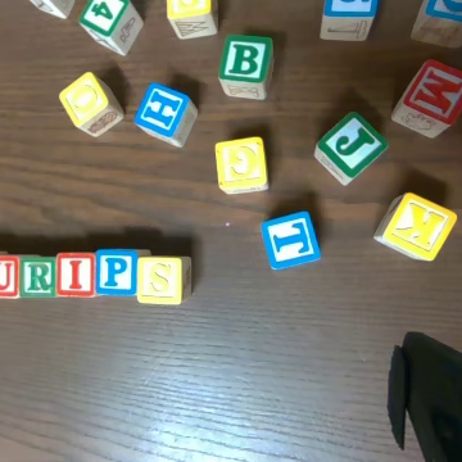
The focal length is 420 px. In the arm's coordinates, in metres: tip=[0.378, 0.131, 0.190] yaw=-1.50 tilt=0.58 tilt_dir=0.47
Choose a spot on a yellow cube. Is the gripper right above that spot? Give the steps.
Yellow cube: pixel (416, 225)
Going straight down, the gripper lands at: (255, 308)
Gap right in the image ≈ 0.094 m
Gap up in the image ≈ 0.051 m
Image right, in the arm's axes = (cos(yaw), sin(yaw)) = (cos(-1.50), sin(-1.50)) = (0.071, -0.997)
Image up, in the arm's axes = (-sin(yaw), cos(yaw)) = (0.997, 0.071)
Move = gap right · image right + gap up · image up = 0.094 · (0.071, -0.997) + 0.051 · (0.997, 0.071) = (0.058, -0.090) m
Target = tip + move = (0.378, 0.131) + (0.058, -0.090) = (0.436, 0.041) m
Distance to move = √(0.058² + (-0.090)²) = 0.107 m
Lined up (within 0.02 m)? 0.107 ≥ 0.02, so no
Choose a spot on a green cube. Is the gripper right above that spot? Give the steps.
Green cube: pixel (350, 146)
Going straight down, the gripper lands at: (255, 308)
Gap right in the image ≈ 0.060 m
Gap up in the image ≈ 0.099 m
Image right, in the arm's axes = (cos(yaw), sin(yaw)) = (cos(-1.50), sin(-1.50)) = (0.071, -0.997)
Image up, in the arm's axes = (-sin(yaw), cos(yaw)) = (0.997, 0.071)
Move = gap right · image right + gap up · image up = 0.060 · (0.071, -0.997) + 0.099 · (0.997, 0.071) = (0.103, -0.053) m
Target = tip + move = (0.378, 0.131) + (0.103, -0.053) = (0.481, 0.078) m
Distance to move = √(0.103² + (-0.053)²) = 0.116 m
Lined up (within 0.02 m)? 0.116 ≥ 0.02, so no
